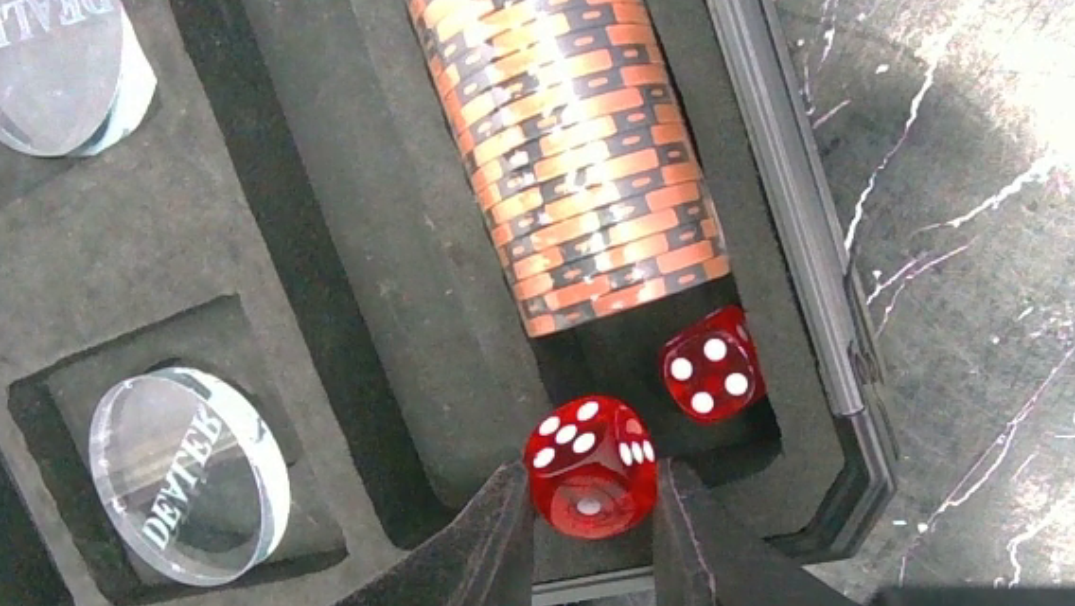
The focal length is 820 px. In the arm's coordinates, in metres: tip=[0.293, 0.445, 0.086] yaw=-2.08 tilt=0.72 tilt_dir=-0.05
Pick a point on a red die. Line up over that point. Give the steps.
Red die: pixel (589, 466)
Where the gripper would land: (596, 475)
Offset right in the picture ≈ 0.003 m
Offset up in the picture ≈ 0.006 m
Picture right, in the arm's axes = (cos(yaw), sin(yaw)) = (cos(-2.08), sin(-2.08)) = (-0.487, -0.873)
Picture up, in the arm's axes = (-sin(yaw), cos(yaw)) = (0.873, -0.487)
Move = offset right · picture right + offset up · picture up = 0.003 · (-0.487, -0.873) + 0.006 · (0.873, -0.487) = (0.004, -0.006) m
New position = tip + move = (0.293, 0.445) + (0.004, -0.006) = (0.297, 0.439) m
Distance to move = √(0.004² + (-0.006)²) = 0.007 m
Lined up already (within 0.02 m)? 0.007 < 0.02, so yes
